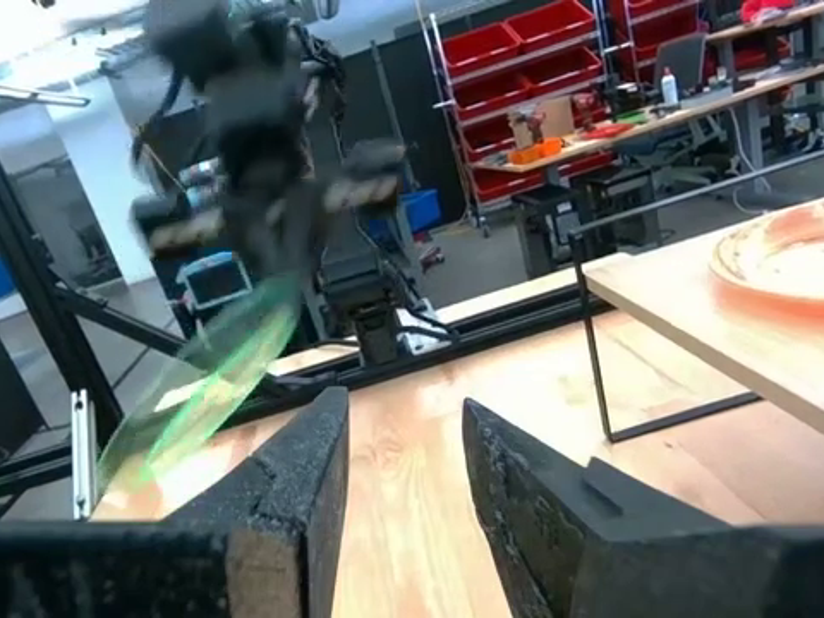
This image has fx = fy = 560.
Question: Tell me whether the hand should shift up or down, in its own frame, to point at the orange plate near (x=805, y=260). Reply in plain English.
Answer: For pointing at the orange plate near (x=805, y=260), the required vertical shift in the tool frame is down.

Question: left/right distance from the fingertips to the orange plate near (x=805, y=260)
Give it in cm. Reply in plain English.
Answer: In the left-right direction, the orange plate near (x=805, y=260) is displaced from the claw by 24.7 cm to the right.

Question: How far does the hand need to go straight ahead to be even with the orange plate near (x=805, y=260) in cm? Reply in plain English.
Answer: Along where the gripper points, the separation between its tips and the orange plate near (x=805, y=260) is 20.4 cm.

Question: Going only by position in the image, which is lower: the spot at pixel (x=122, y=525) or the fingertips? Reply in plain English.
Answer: In the image, the spot at pixel (x=122, y=525) appears lower than the fingertips.

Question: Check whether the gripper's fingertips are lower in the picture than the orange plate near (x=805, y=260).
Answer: Yes.

